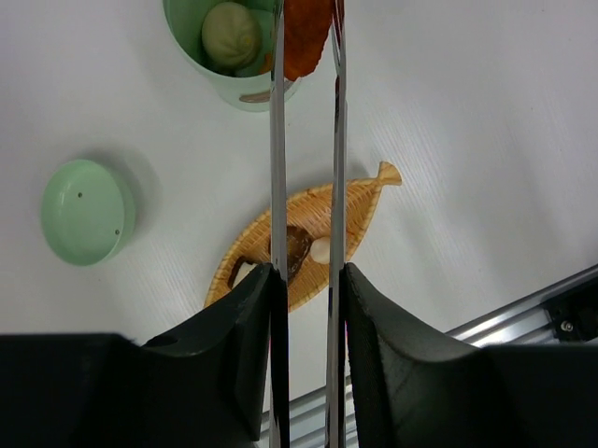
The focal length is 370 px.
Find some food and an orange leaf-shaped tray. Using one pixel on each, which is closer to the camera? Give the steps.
Food: pixel (231, 32), depth ≈ 34.0 cm
Orange leaf-shaped tray: pixel (308, 207), depth ≈ 40.6 cm
Compare the depths: 34.0 < 40.6
Answer: food
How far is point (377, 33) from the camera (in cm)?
39.6
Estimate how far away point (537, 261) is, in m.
0.450
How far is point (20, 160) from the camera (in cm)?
40.1
